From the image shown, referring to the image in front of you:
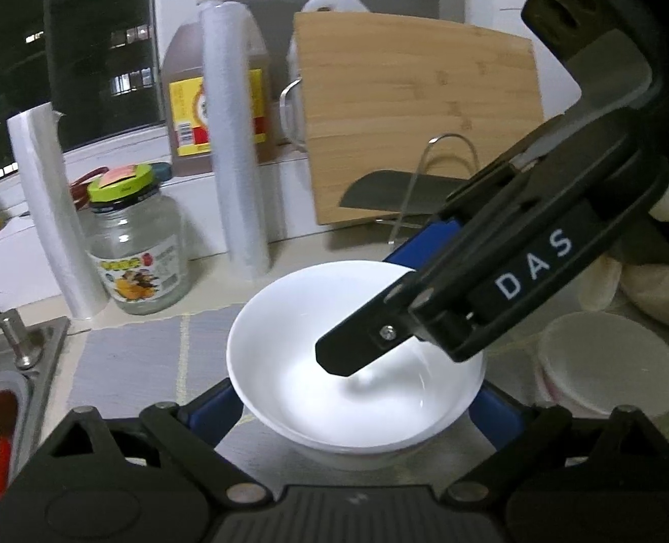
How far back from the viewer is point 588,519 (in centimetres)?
4.1

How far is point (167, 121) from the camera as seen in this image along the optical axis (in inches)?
15.69

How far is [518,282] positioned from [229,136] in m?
0.325

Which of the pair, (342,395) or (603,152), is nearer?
(603,152)

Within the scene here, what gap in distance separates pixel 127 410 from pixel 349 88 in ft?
1.262

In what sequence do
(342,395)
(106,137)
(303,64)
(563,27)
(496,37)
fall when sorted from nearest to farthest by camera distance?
1. (563,27)
2. (342,395)
3. (303,64)
4. (496,37)
5. (106,137)

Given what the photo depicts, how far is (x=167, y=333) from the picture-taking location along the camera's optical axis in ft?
1.135

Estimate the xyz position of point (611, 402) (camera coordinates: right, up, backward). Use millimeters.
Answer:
(159, -74, -165)

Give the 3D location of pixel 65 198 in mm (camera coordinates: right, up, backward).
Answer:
(-287, 81, -321)

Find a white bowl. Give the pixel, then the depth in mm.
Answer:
(336, 404), 170 mm

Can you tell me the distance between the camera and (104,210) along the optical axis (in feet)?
1.017

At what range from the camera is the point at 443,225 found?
0.602 ft

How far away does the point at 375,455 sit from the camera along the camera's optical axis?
109 millimetres

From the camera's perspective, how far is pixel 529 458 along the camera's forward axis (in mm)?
63

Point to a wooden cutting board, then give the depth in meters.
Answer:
(412,110), 0.407 meters

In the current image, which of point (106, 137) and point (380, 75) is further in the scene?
point (106, 137)

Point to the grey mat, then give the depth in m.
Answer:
(144, 358), 0.316 m

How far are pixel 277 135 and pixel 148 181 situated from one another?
184mm

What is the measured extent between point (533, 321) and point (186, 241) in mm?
414

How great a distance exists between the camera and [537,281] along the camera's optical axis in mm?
77
